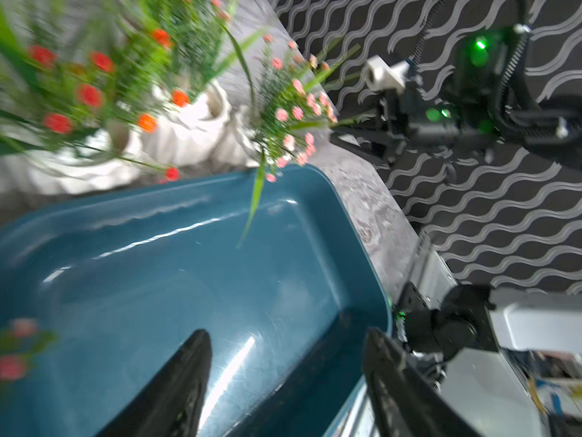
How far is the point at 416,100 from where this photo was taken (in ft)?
1.060

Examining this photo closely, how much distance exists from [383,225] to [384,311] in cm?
25.2

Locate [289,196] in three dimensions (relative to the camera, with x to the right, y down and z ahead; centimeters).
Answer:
(-0.2, -3.4, 39.2)

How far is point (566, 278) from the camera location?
0.512 meters

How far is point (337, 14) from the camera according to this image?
0.580 metres

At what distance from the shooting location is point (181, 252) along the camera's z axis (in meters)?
0.269

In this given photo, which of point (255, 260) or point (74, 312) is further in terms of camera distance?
point (255, 260)

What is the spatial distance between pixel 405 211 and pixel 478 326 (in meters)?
0.356

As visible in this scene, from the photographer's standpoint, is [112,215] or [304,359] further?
[304,359]

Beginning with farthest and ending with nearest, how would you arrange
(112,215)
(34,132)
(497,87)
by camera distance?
(497,87) > (112,215) > (34,132)

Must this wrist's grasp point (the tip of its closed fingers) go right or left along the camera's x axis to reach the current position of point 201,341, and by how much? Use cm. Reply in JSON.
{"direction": "left", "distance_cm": 2.9}

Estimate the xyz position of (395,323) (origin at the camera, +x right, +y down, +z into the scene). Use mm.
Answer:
(186, 174, 442)

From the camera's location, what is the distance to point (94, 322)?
0.681 feet

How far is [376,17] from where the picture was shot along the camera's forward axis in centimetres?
53.3

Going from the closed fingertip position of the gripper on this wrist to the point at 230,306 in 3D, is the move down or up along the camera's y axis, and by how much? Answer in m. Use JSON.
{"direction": "down", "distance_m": 0.047}

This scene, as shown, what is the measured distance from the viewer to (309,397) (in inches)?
10.65

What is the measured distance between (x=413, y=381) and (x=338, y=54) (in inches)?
27.77

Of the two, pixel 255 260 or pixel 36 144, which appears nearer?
pixel 36 144

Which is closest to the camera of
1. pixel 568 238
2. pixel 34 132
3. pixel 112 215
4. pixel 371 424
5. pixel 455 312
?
pixel 34 132

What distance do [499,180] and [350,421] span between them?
1.721 feet

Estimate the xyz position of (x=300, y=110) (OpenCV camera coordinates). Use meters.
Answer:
(0.010, -0.105, 0.248)

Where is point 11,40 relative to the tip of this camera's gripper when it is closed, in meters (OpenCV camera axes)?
(-0.124, -0.121, 0.007)

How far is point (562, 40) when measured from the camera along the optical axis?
387 mm

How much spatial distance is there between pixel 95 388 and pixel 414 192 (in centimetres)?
67.3

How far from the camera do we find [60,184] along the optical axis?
173 millimetres

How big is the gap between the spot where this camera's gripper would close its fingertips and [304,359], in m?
0.249

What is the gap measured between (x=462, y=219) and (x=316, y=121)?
1.692ft
